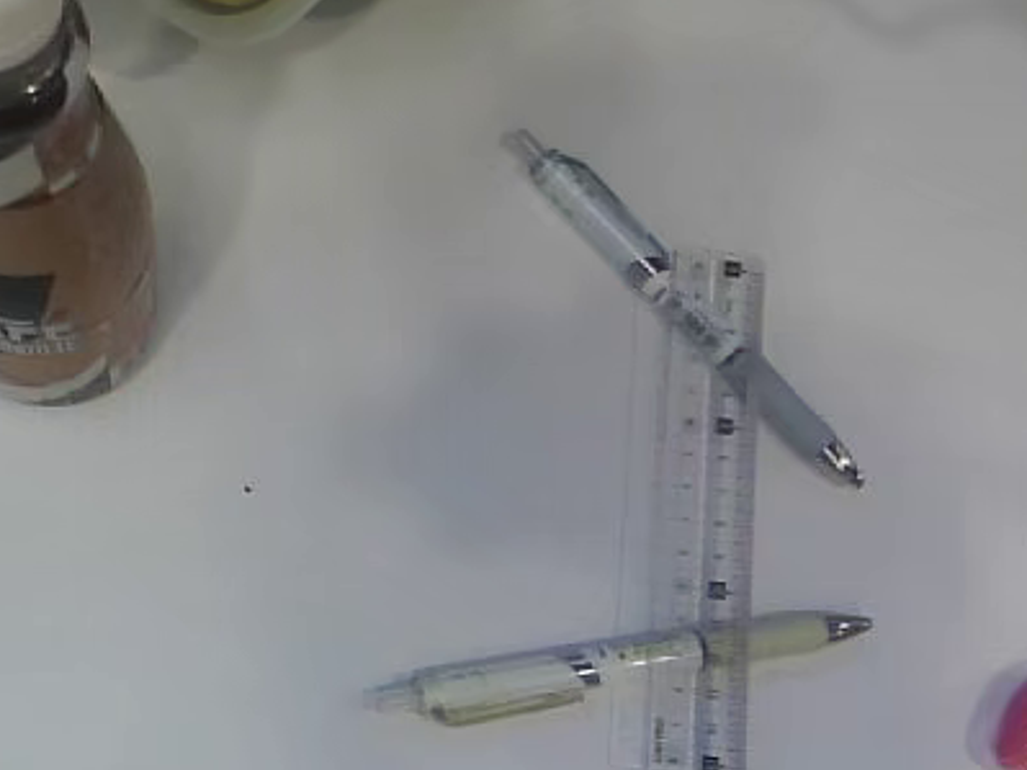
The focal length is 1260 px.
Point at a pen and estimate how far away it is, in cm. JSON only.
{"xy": [564, 181], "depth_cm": 39.0}
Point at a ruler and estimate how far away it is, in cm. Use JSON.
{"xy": [685, 730], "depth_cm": 36.3}
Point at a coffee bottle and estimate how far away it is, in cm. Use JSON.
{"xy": [21, 202], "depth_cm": 25.6}
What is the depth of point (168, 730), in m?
0.346
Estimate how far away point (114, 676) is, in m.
0.346
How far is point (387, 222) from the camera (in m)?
0.385
